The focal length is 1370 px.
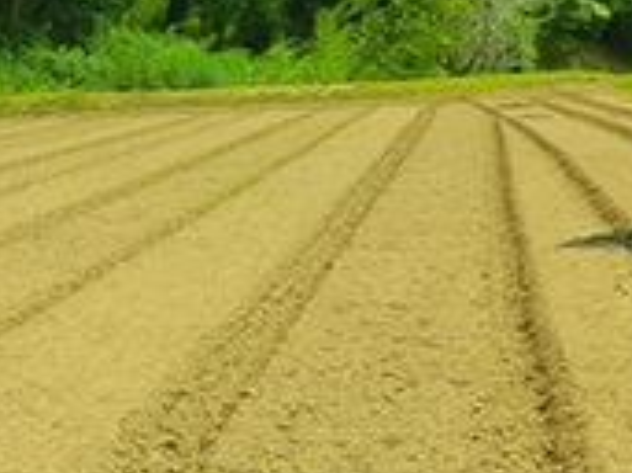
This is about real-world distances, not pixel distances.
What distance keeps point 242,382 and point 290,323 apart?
122 centimetres

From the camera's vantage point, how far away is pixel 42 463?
5.07 meters

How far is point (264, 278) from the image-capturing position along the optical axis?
873 cm

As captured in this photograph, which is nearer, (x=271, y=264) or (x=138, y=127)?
(x=271, y=264)

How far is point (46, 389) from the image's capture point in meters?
6.08

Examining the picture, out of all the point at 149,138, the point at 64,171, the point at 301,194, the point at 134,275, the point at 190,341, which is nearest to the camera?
the point at 190,341

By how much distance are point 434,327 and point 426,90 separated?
23576 mm

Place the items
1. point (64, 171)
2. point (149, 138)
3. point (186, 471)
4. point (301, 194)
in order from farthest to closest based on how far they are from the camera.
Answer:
point (149, 138) → point (64, 171) → point (301, 194) → point (186, 471)

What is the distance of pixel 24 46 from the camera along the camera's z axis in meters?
33.1

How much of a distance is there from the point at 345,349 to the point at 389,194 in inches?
248

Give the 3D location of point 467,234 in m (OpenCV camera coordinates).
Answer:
(1.10, -0.02, 10.44)

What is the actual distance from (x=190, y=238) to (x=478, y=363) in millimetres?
4276

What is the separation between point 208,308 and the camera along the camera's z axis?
7802mm

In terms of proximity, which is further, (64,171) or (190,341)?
(64,171)

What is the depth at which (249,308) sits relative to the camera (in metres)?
7.79

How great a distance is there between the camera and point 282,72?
35812 millimetres

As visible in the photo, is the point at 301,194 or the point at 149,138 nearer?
the point at 301,194

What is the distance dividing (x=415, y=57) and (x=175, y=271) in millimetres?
29230

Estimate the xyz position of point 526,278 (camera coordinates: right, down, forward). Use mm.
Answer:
(1267, 256, 8628)

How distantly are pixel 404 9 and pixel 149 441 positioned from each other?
33246 mm

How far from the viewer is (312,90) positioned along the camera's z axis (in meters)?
30.5

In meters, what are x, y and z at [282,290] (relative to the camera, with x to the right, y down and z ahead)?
(-0.22, 0.32, 8.36)

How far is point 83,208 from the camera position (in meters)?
12.2
